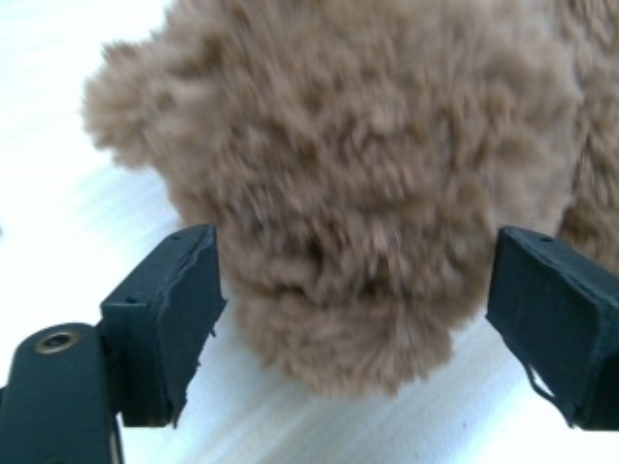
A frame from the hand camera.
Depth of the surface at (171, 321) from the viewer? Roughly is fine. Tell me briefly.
From the lens, the surface at (171, 321) is about 3in away.
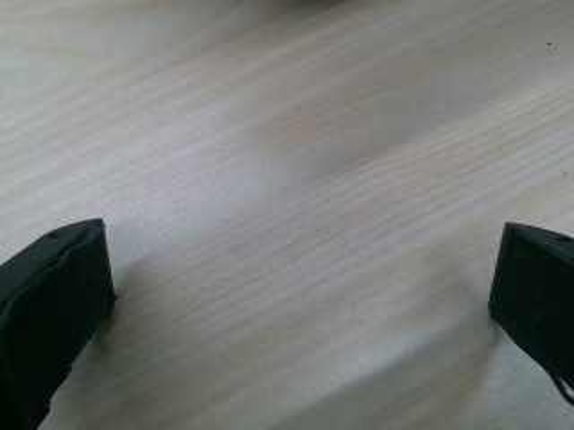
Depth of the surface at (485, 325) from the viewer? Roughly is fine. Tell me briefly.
From the lens, the surface at (485, 325) is about 4in away.
